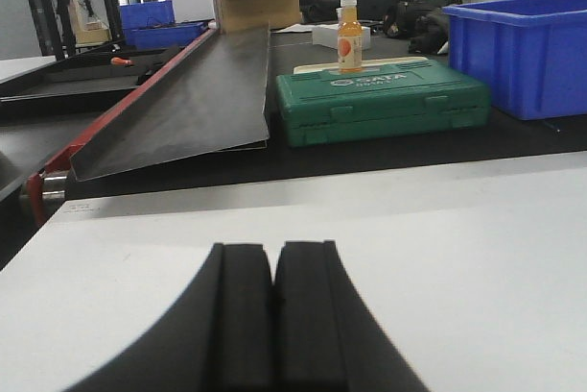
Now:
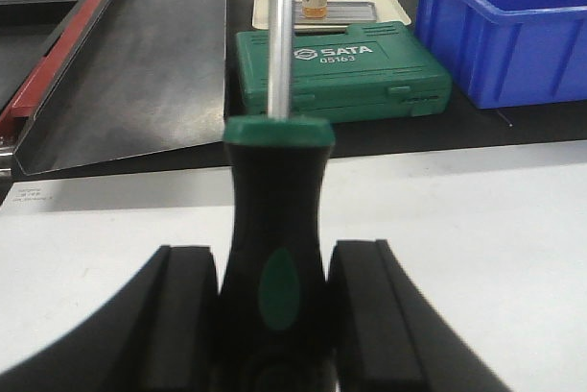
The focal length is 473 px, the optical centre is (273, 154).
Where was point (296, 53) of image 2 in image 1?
[333, 82]
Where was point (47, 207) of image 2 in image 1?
[94, 214]
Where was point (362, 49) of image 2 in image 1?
[396, 76]
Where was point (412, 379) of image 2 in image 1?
on the gripper
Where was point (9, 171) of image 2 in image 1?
[62, 192]
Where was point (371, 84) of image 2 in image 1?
[408, 95]
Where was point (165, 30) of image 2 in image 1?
[212, 90]
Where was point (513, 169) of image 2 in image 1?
[568, 168]
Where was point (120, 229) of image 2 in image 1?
[163, 226]
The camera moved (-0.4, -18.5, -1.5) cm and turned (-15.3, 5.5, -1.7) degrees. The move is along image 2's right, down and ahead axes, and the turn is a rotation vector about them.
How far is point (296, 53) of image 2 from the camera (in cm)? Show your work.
Same point in image 1: (333, 82)
Lens distortion: small
Corrected for the turn = (333, 82) rotated by (15.3, -5.5, 1.7) degrees = (294, -54)
Parallax in y = -54 - 53 = -107 px
Pixels from centre = -54 - 154 = -208 px
Depth = (focal length * move down - pixels from centre * move ahead) / parallax = (473 * (-18.5) - (-208) * (-1.5)) / (-107) = (-8750.5 - 312) / (-107) = -9062.5 / (-107) = 84.7 cm
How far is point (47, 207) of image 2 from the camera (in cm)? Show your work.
Same point in image 1: (94, 214)
Lens distortion: small
Corrected for the turn = (94, 214) rotated by (15.3, -5.5, 1.7) degrees = (39, 80)
Parallax in y = 80 - 207 = -127 px
Pixels from centre = 80 - 154 = -74 px
Depth = (focal length * move down - pixels from centre * move ahead) / parallax = (473 * (-18.5) - (-74) * (-1.5)) / (-127) = (-8750.5 - 111) / (-127) = -8861.5 / (-127) = 69.8 cm
